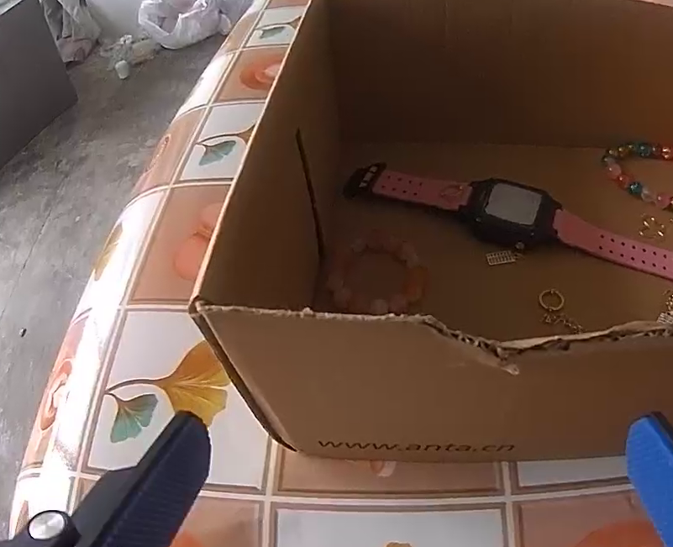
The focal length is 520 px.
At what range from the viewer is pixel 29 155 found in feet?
4.236

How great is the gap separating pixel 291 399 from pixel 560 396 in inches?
3.35

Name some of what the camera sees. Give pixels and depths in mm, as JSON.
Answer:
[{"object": "cardboard box", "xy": [580, 394], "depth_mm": 138}, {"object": "watch", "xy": [509, 213], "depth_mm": 265}, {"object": "tiled tablecloth", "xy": [412, 545], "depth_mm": 184}]

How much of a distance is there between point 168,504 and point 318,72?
0.228 meters

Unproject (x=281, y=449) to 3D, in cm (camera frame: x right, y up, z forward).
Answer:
(-2.6, -7.7, 21.9)

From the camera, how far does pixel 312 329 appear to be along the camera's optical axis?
12.7 cm

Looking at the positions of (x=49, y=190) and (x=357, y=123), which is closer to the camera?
(x=357, y=123)

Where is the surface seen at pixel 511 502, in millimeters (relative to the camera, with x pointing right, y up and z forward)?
(69, -94, 188)

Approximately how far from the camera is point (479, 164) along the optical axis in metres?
0.314

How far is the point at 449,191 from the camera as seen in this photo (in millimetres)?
288

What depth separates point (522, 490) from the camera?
0.191 metres

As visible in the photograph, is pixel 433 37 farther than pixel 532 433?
Yes

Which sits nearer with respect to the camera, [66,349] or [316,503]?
[316,503]

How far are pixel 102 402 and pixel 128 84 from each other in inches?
57.40

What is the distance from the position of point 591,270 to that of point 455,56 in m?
0.148

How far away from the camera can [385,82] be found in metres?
0.305

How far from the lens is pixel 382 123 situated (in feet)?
1.073

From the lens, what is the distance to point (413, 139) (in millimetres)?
331
